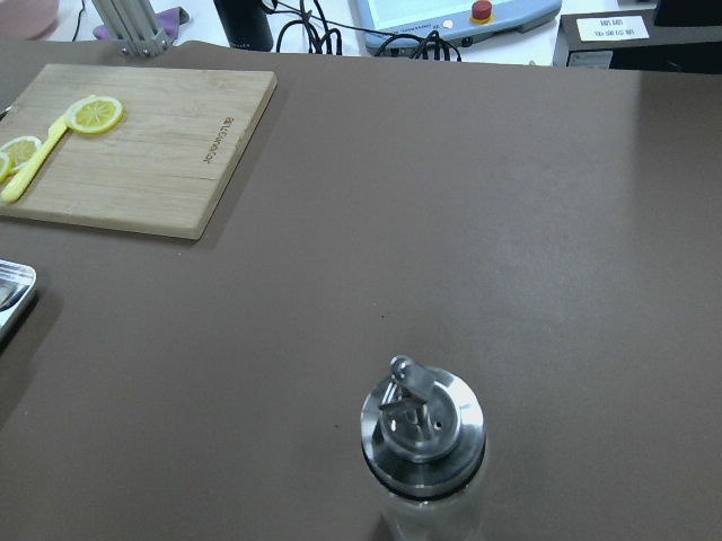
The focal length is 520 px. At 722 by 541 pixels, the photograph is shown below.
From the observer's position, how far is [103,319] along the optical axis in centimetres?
46.4

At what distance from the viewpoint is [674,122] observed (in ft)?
1.659

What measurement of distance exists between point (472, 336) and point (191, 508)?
239mm

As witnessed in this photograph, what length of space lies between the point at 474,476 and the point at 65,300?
0.423 metres

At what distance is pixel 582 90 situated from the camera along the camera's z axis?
1.794 ft

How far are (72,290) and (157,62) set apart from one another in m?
0.342

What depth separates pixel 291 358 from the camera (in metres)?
0.418

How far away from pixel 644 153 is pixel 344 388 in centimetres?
35.4

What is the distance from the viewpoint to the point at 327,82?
61.2cm

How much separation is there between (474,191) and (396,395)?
0.331 m

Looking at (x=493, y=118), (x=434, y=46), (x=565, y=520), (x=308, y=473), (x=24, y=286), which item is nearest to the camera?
(x=565, y=520)

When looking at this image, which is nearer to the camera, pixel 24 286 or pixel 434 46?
pixel 24 286

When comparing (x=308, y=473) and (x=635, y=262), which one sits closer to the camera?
(x=308, y=473)

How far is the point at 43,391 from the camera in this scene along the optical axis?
0.430 metres

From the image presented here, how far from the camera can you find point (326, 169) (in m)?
0.533

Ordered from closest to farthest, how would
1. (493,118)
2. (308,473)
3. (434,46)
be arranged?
(308,473) < (493,118) < (434,46)

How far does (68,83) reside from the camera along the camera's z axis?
65.7cm

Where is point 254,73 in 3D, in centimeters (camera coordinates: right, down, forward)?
(-12.7, -23.0, 61.4)

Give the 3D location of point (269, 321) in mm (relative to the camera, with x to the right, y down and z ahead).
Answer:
(-79, 45, 440)

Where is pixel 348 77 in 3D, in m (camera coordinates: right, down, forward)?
(-0.017, -0.226, 0.614)

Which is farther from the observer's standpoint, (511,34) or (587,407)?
(511,34)

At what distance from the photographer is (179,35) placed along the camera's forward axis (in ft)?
3.004

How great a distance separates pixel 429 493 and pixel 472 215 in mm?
313
